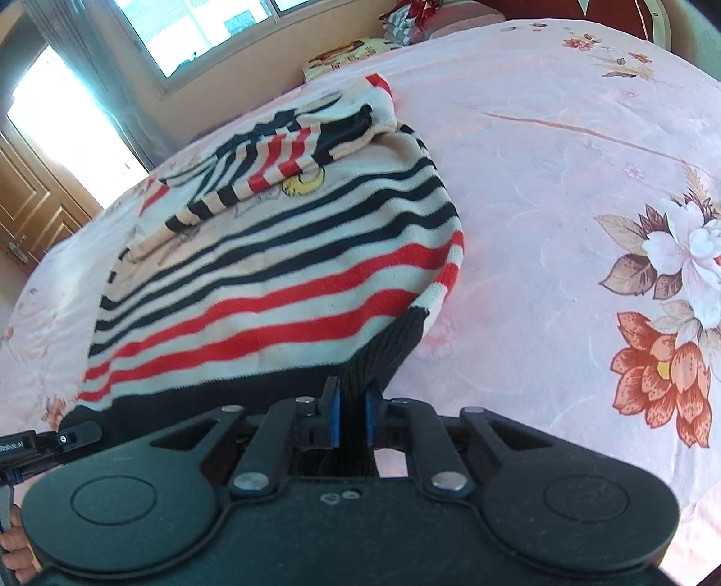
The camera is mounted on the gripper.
camera range to the point at (130, 326): 313 mm.
depth reading for the point at (153, 58): 1336 mm.
real distance the point at (292, 263) to the point at (130, 326): 213 mm.
the point at (520, 386) to the point at (87, 150) straight line: 3346 mm.
the point at (520, 386) range from camera: 154 mm.
the point at (292, 263) observed depth: 264 mm.
depth of the point at (146, 332): 292 mm.
the point at (326, 47) z distance from camera: 1485 mm.
